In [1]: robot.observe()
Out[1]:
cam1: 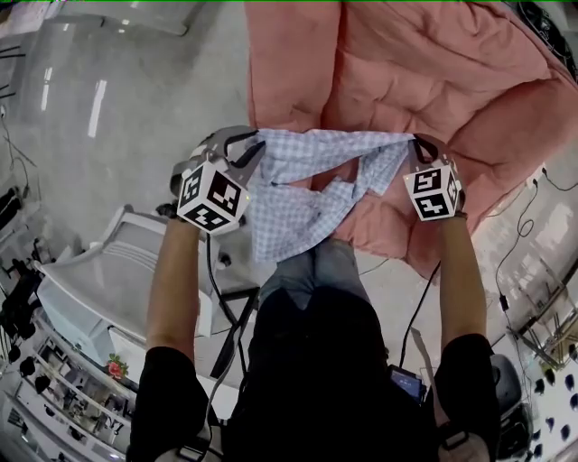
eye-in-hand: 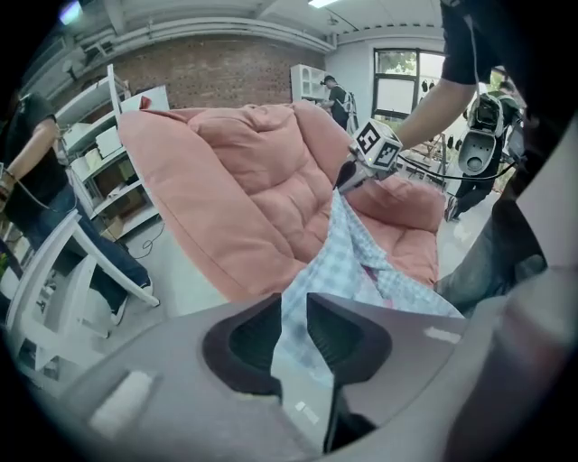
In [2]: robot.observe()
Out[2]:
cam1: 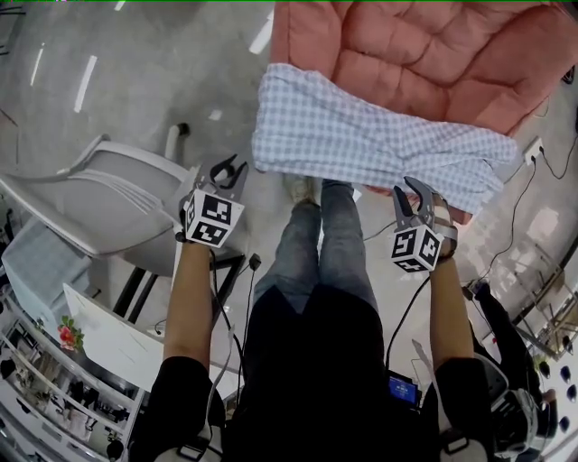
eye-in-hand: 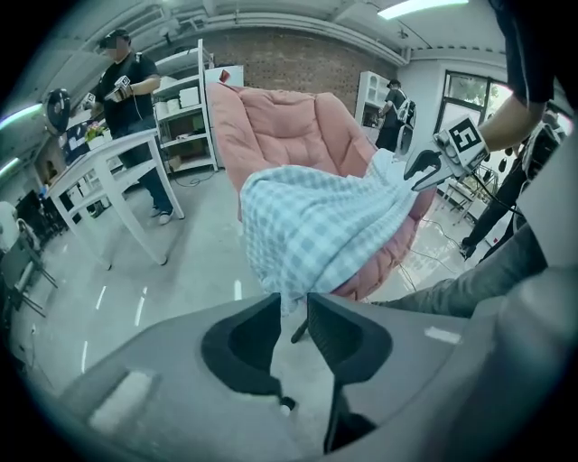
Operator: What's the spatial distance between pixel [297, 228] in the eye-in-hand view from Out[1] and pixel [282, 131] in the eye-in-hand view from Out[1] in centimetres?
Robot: 27.0 cm
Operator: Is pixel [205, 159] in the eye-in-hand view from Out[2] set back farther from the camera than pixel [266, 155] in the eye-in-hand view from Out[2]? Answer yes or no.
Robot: yes
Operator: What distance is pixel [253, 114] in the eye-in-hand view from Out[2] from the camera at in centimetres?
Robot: 42.0 cm
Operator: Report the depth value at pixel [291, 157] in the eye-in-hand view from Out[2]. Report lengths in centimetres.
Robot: 53.5 cm
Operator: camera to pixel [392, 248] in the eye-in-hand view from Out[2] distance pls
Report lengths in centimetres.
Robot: 35.9 cm
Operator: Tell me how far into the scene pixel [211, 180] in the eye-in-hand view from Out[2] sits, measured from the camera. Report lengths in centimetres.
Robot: 169.6 cm
